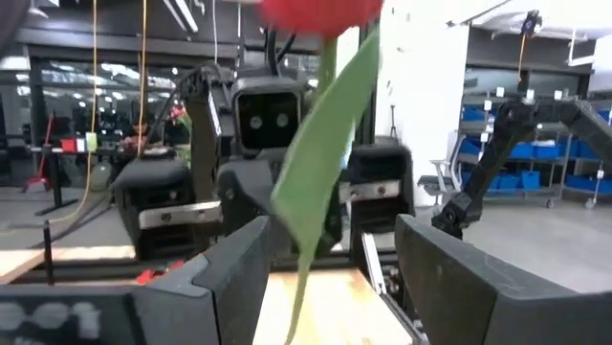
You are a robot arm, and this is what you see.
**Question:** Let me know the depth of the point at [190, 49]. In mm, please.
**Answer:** 4188 millimeters

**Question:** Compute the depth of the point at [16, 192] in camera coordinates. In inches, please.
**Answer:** 169.8 inches

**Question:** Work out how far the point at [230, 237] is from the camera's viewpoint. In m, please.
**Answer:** 0.085 meters

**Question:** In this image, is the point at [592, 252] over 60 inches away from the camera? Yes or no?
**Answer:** yes

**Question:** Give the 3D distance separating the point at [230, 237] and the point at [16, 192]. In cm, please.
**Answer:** 587.9 centimeters

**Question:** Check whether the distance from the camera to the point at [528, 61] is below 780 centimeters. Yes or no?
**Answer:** yes

